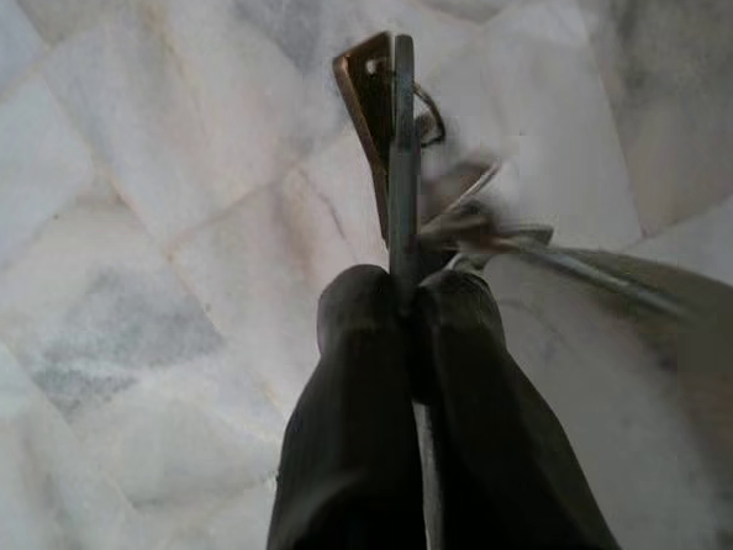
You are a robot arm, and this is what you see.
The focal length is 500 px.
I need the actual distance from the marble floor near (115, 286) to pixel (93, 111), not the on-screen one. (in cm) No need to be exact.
Roughly 22 cm.

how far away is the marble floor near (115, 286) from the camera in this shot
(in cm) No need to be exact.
Roughly 64 cm.

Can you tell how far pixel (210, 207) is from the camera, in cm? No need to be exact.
Roughly 62 cm.

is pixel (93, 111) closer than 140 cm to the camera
Yes.

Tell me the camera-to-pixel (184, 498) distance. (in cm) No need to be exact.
Roughly 68 cm.

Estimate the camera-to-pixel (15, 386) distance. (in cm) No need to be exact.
Roughly 66 cm.

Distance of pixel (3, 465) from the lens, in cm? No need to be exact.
Roughly 68 cm.

